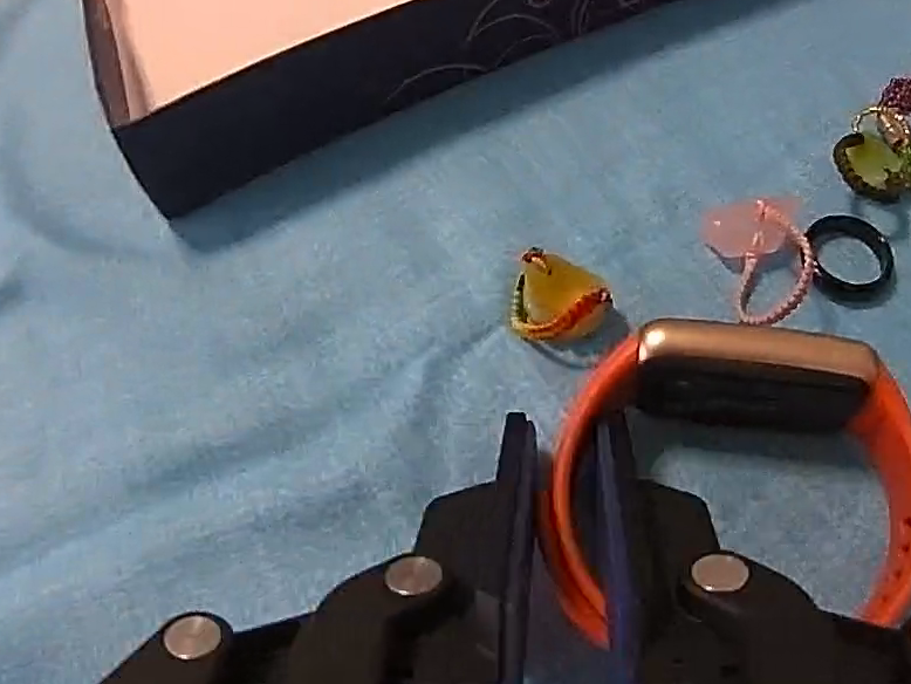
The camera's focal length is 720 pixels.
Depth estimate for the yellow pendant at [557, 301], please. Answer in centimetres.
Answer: Maybe 14.1 cm.
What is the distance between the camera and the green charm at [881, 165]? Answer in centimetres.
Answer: Close to 16.6 cm.
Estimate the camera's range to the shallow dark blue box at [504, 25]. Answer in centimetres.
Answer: Close to 18.4 cm.
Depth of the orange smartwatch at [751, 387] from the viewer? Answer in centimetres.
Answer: About 12.0 cm from the camera.
